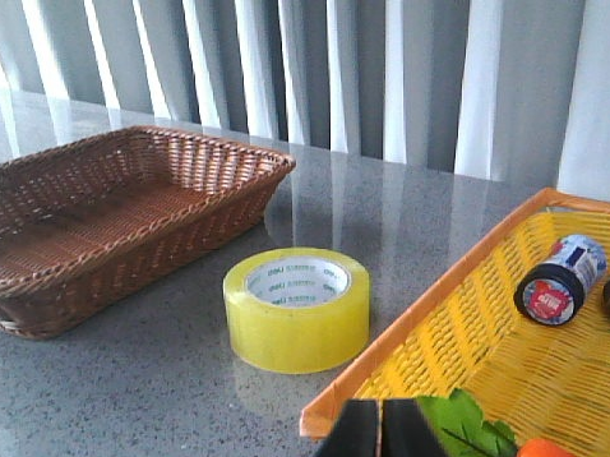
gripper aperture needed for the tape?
About 11cm

